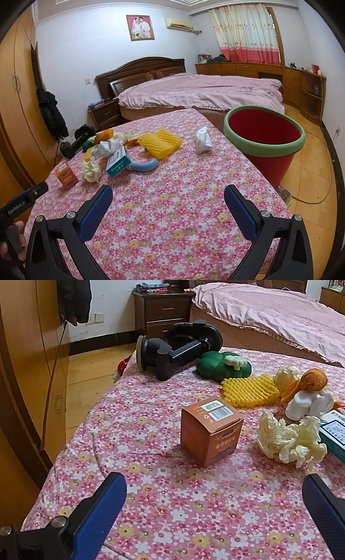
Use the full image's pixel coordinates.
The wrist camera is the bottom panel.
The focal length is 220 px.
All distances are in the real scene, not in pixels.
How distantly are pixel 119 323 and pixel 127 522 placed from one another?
6.650 feet

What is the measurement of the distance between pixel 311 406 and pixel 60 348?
130.9 centimetres

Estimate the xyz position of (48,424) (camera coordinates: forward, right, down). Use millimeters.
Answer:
(649, -411, 17)

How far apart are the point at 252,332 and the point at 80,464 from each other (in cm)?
120.7

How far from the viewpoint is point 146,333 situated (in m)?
1.719

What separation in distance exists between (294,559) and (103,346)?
2.135 meters

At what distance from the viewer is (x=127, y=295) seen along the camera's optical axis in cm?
175.9

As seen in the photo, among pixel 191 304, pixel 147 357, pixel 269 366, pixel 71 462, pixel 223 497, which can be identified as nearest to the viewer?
pixel 223 497

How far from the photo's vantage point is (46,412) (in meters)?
0.661

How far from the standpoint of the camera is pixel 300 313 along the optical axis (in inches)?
52.90

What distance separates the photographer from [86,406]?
1276 millimetres

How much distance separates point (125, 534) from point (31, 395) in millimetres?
511

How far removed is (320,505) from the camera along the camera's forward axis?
0.251ft

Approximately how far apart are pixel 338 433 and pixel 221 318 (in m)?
1.363

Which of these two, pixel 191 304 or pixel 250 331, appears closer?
pixel 250 331

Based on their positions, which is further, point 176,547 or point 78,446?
point 78,446

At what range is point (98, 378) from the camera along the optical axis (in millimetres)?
1525

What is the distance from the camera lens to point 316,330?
0.952 metres

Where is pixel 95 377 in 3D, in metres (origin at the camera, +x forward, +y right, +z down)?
(1.543, -0.569, -0.302)

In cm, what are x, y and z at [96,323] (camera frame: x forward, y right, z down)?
(181.1, -72.0, -84.9)

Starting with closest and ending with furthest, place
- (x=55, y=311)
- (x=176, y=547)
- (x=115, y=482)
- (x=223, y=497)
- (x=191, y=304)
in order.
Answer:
(x=115, y=482) < (x=176, y=547) < (x=223, y=497) < (x=55, y=311) < (x=191, y=304)

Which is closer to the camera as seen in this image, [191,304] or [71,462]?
[71,462]

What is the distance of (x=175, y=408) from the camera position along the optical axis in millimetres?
292
